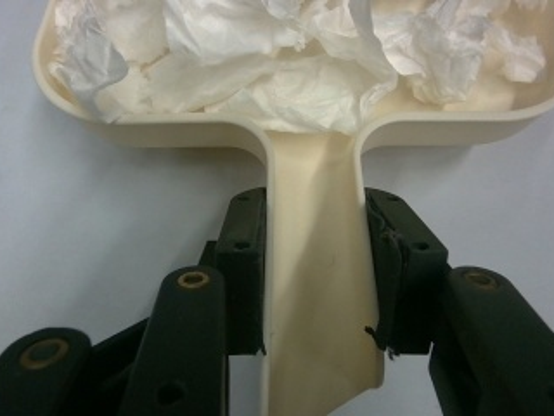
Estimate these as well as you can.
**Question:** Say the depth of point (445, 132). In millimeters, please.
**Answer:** 106

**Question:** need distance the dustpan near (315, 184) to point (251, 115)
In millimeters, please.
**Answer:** 28

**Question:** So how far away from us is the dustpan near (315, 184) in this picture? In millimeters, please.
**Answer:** 105

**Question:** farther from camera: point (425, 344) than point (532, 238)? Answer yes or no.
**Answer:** No.

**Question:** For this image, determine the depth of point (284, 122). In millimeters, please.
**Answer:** 108

